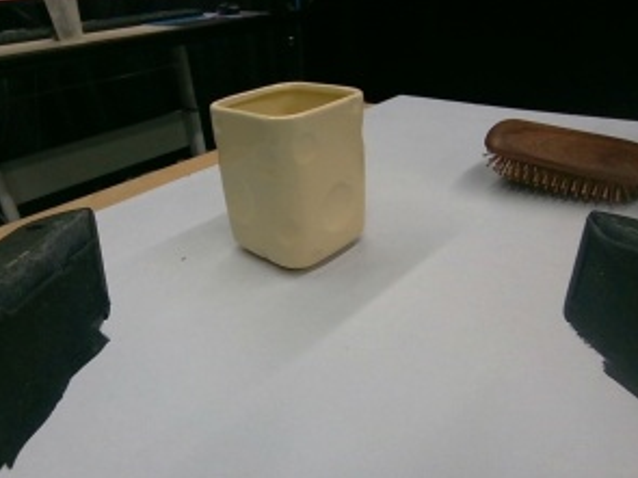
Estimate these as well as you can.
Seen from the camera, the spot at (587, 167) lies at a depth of 38.4 cm.
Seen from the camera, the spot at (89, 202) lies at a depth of 51.2 cm.
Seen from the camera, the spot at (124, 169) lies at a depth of 179.7 cm.
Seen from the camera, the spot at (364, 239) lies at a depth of 36.5 cm.
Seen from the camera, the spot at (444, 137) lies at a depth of 56.3 cm.
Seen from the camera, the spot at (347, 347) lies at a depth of 26.1 cm.
